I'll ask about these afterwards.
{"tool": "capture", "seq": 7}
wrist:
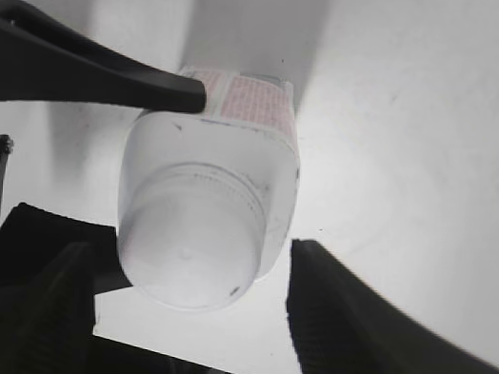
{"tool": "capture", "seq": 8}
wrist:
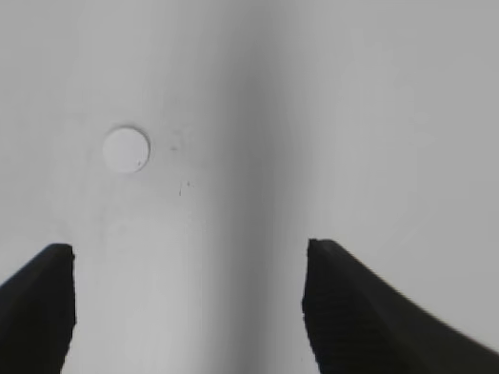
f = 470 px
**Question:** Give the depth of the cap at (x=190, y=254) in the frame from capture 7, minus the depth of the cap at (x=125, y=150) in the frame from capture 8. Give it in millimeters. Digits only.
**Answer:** -270

